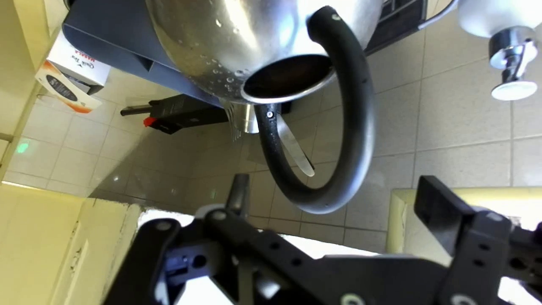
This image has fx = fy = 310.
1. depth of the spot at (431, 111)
41.7 centimeters
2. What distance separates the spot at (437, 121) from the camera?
40.5 centimeters
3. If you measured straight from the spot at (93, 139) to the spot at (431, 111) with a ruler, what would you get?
104.3 centimeters
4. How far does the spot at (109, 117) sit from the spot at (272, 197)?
74.1 centimeters
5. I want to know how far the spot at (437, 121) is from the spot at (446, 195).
31.1 centimeters
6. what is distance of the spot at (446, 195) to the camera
13.4 centimeters
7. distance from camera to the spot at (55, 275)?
96.7 centimeters
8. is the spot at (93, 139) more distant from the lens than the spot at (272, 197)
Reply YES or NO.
YES
